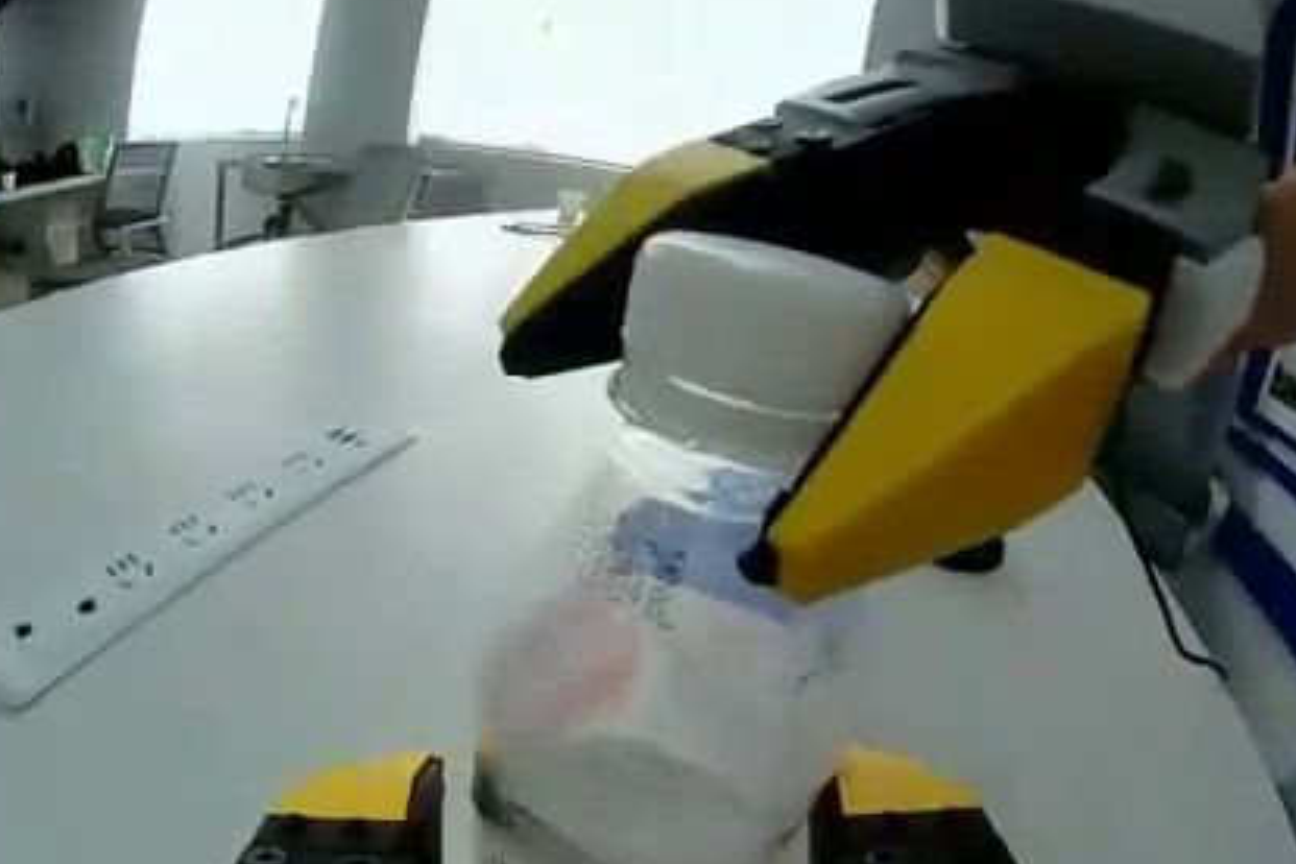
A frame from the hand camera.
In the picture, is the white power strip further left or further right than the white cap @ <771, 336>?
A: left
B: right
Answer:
A: left
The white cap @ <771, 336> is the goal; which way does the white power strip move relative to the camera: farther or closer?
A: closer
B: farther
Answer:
A: closer
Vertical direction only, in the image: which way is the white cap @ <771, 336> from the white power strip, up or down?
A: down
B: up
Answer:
B: up
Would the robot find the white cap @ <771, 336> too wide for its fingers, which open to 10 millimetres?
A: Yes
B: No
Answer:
A: Yes
